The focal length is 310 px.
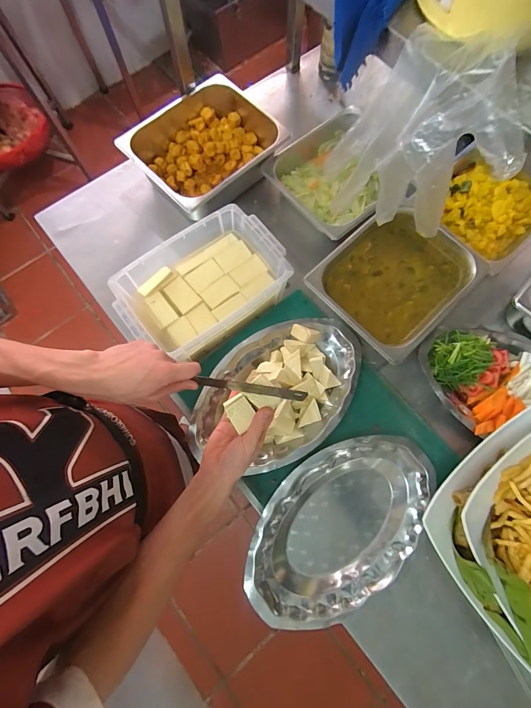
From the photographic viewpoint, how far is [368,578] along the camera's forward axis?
1.837ft

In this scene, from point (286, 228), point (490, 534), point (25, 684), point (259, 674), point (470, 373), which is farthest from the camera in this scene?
point (259, 674)

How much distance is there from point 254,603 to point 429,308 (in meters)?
0.700

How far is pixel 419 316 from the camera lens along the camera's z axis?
73.2 cm

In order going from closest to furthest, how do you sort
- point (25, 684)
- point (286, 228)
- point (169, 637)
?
1. point (25, 684)
2. point (286, 228)
3. point (169, 637)

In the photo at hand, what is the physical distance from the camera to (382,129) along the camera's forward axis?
375mm

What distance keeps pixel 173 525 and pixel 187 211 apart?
25.21 inches

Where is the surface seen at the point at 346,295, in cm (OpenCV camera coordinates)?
(19.0, -13.7, 74.0)

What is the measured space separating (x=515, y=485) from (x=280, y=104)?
119.0cm

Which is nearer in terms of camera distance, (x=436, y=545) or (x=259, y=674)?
(x=436, y=545)

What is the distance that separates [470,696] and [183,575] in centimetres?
127.7

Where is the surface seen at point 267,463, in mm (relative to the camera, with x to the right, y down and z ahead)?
(3, 208, 600)

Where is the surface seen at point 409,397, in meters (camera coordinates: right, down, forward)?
(0.330, 0.099, 0.720)

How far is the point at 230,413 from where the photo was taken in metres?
0.469

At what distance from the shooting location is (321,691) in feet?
4.039

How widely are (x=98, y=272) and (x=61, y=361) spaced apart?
1.524 ft

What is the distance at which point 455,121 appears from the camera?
0.336m

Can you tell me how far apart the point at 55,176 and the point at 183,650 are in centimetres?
296.6

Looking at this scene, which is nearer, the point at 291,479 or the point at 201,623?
the point at 291,479

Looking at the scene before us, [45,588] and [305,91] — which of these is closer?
[45,588]

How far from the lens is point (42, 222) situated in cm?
84.3

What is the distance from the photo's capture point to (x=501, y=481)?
51.5 centimetres

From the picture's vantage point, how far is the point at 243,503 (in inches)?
58.75
